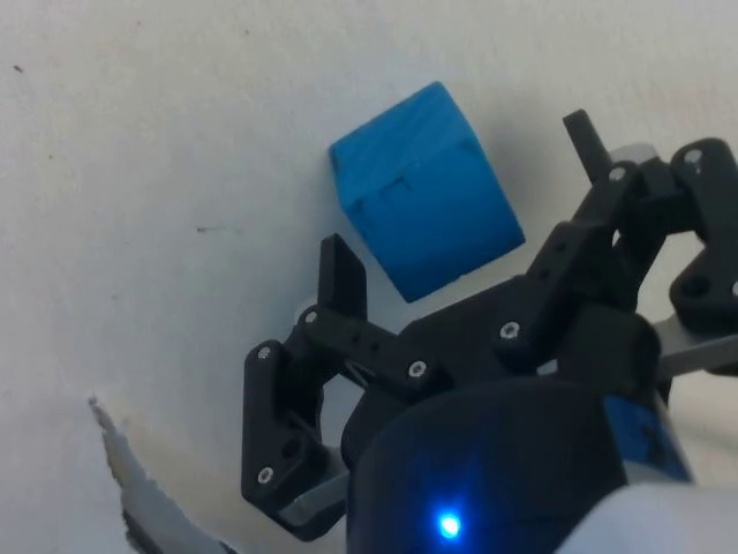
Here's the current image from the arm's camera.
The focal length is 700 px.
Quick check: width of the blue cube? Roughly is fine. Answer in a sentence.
It measures about 2in.
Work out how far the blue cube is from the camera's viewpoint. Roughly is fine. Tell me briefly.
9in, roughly.
